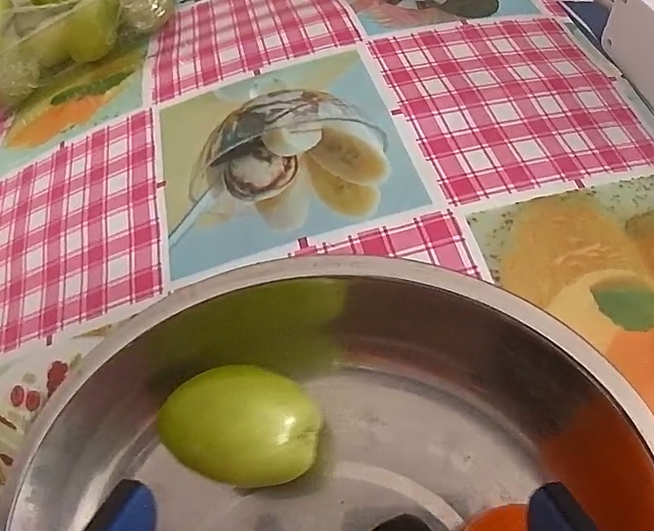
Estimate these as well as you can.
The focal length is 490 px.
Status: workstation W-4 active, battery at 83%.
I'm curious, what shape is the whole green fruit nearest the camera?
Oval, like an egg

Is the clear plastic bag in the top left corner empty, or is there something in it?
It has something in it

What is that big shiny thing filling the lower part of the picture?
A metal bowl

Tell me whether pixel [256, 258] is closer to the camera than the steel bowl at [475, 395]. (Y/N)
N

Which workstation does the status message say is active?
The active workstation is W-4.

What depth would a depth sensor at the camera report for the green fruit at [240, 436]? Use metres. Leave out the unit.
0.139

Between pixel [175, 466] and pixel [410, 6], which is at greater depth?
pixel [410, 6]

